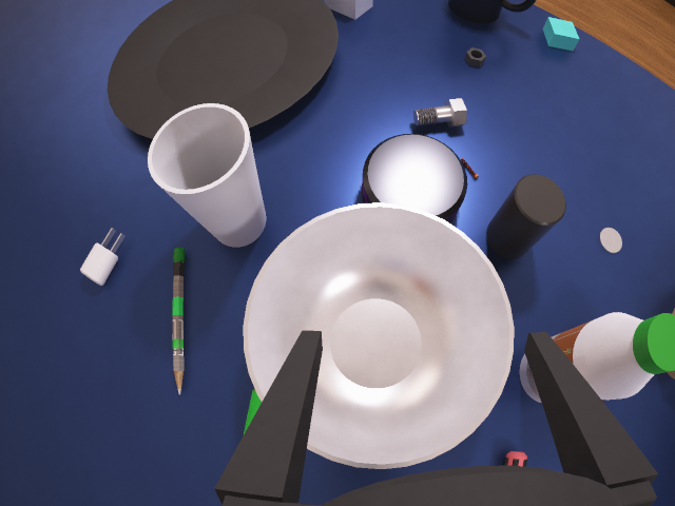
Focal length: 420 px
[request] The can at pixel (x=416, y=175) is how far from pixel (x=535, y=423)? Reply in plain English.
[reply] The 3D distance between pixel (x=535, y=423) and the can at pixel (x=416, y=175) comes to 21.8 cm.
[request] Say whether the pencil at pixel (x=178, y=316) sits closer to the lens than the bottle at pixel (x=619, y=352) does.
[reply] Nope
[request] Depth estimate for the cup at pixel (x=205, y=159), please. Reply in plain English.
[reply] Relative to the camera, the cup at pixel (x=205, y=159) sits at a depth of 30.4 cm.
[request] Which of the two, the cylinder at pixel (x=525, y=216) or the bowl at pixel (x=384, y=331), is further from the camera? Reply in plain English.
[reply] Out of the cylinder at pixel (x=525, y=216) and the bowl at pixel (x=384, y=331), the one further from the camera is the bowl.
